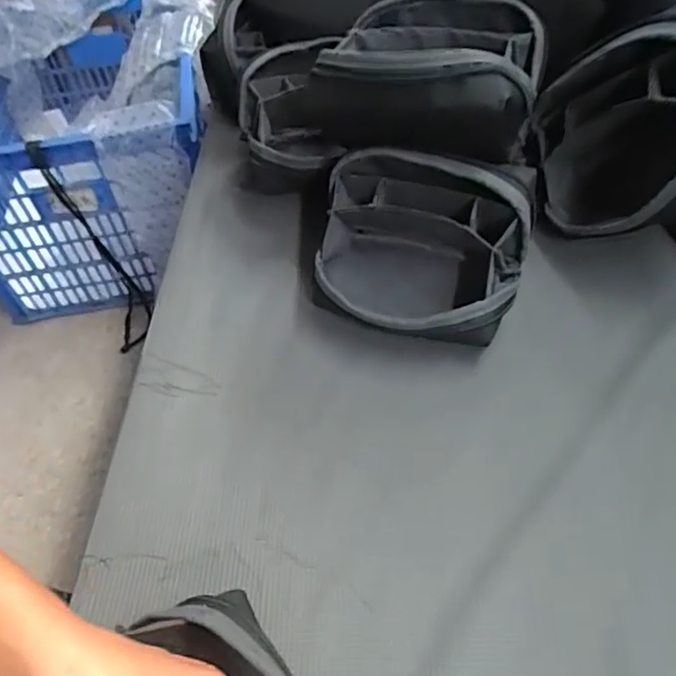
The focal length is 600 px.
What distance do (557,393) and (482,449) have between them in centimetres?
8.1

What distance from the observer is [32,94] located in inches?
93.12

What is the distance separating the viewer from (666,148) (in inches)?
20.17

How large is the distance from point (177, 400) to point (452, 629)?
0.272m

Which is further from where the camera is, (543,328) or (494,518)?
(543,328)

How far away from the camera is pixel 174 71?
187.0 centimetres

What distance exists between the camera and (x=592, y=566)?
0.377 metres

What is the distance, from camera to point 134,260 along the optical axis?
1734 millimetres

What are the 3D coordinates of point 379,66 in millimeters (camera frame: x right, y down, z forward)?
(30, -190, 434)

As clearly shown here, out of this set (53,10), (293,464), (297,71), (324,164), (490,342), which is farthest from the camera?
(53,10)

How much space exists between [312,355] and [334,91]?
20.4 cm

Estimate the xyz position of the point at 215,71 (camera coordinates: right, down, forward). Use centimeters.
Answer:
(-14.8, -32.0, 74.9)

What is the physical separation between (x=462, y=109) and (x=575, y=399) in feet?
0.753

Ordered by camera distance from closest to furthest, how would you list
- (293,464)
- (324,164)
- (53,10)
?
(293,464) → (324,164) → (53,10)

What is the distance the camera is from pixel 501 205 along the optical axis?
46.9cm

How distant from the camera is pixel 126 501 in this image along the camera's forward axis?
16.62 inches

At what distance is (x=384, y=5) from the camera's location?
530 mm

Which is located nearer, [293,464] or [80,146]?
[293,464]

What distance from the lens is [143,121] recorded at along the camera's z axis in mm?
1475

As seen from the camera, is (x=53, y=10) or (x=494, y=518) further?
(x=53, y=10)

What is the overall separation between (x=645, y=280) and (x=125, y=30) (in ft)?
7.988

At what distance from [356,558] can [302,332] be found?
0.208m

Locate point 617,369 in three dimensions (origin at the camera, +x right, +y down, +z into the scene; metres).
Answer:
(0.224, 0.026, 0.473)
